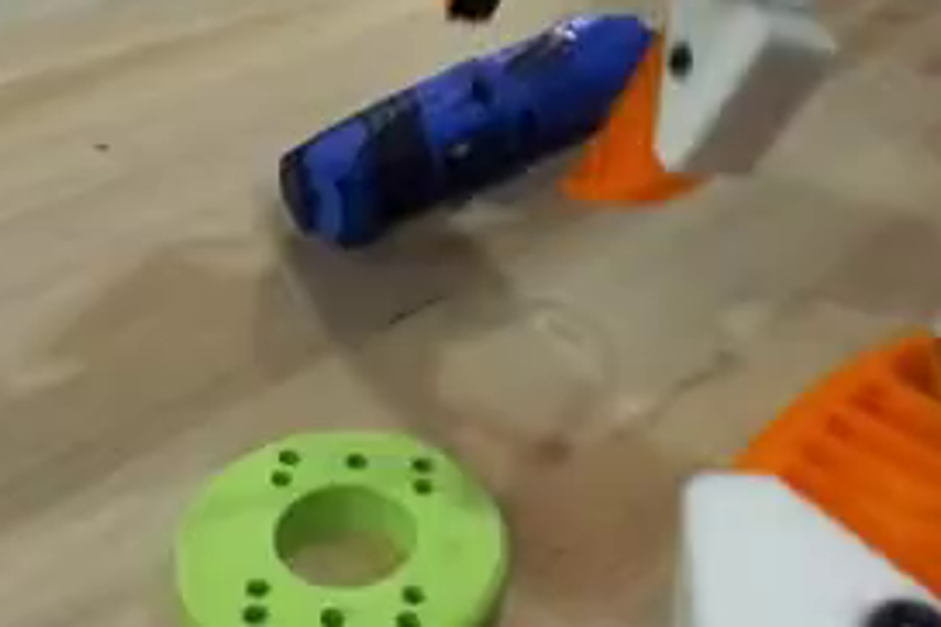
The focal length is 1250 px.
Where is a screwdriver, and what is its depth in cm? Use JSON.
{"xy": [467, 125], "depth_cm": 50.7}
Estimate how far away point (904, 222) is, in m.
0.56
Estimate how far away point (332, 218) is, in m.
0.47
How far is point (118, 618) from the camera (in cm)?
33.4
